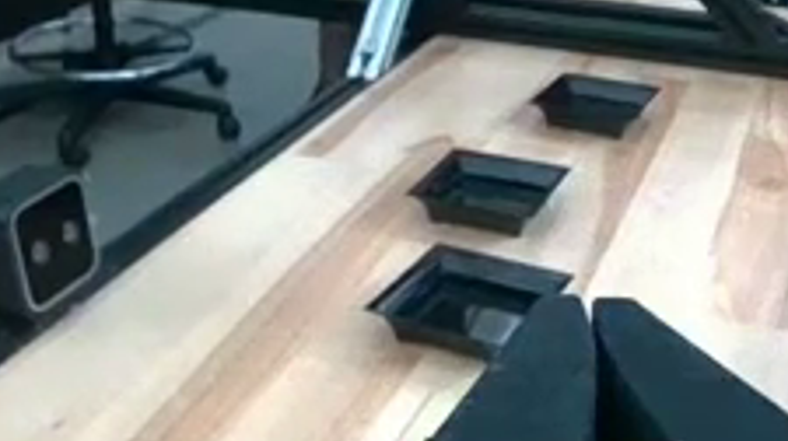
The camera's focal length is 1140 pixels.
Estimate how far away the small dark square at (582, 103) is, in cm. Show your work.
Real size ≈ 6.5 cm
Endpoints: (537, 97), (641, 112)
Size in pixels = √((641 - 537)² + (112 - 97)²) = 105 px
Depth = focal length · real size / size in pixels = 1140 · 6.5 / 105 = 70.6 cm
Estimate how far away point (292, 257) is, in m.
0.499
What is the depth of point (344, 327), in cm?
44.6
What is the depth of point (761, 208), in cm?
56.8
